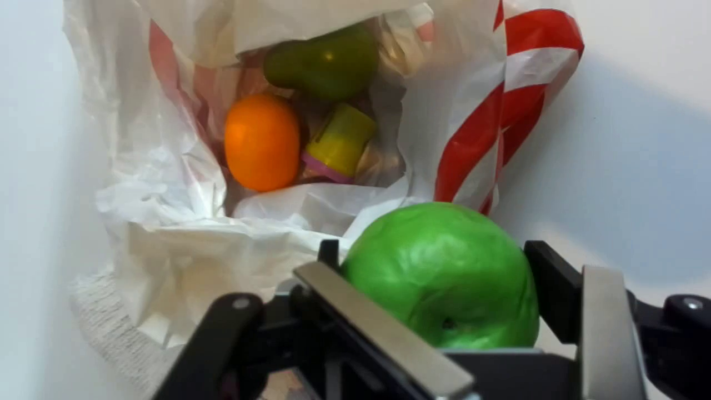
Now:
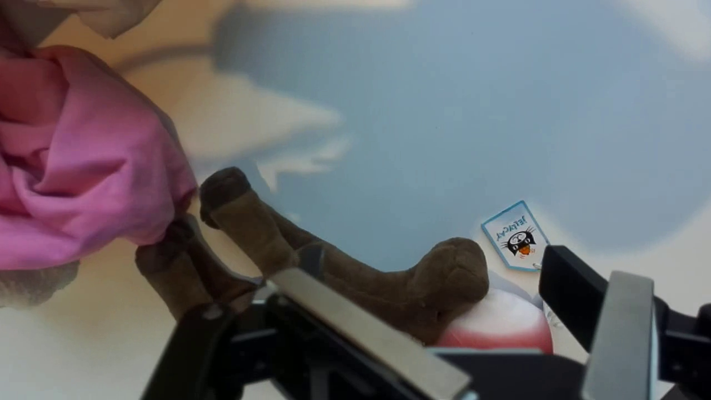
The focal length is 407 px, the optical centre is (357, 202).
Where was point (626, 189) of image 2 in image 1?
out of view
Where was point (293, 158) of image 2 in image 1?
hidden
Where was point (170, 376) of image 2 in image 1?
on the gripper
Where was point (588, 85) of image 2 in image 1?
out of view
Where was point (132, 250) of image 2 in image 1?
out of view
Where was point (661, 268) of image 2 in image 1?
out of view
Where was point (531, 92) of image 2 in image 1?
out of view
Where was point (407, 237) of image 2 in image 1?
out of view
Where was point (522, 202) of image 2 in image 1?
out of view
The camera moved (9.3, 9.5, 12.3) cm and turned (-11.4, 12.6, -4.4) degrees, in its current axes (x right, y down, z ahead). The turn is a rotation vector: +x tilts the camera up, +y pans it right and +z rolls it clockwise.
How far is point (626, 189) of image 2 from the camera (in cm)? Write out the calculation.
In image 1: out of view, so can't triangulate
Estimated depth: about 26.9 cm
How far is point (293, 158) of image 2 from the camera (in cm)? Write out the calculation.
In image 1: hidden, so can't triangulate
Estimated depth: about 27.6 cm
